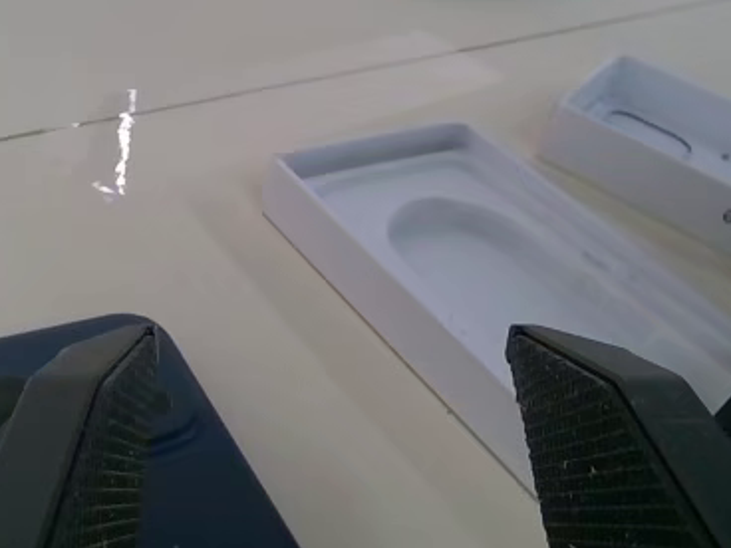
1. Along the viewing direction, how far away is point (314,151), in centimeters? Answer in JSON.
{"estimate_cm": 26.1}
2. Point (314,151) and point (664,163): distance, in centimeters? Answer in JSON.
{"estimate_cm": 14.4}
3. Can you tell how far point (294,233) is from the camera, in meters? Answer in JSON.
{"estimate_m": 0.247}
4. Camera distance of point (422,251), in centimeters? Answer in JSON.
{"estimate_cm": 25.5}
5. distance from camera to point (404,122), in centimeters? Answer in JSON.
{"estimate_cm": 33.7}
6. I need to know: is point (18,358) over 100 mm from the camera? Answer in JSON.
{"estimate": true}
